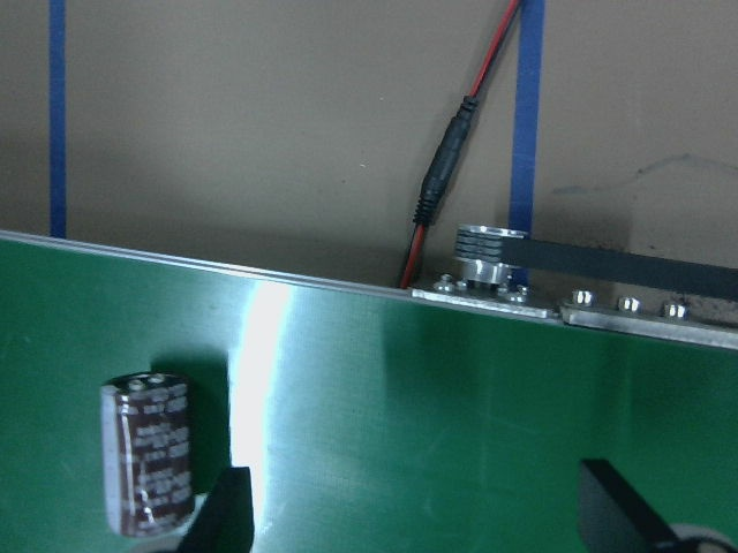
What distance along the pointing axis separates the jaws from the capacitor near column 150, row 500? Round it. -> About 3 cm.
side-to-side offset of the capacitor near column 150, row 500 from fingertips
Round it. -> 9 cm left.
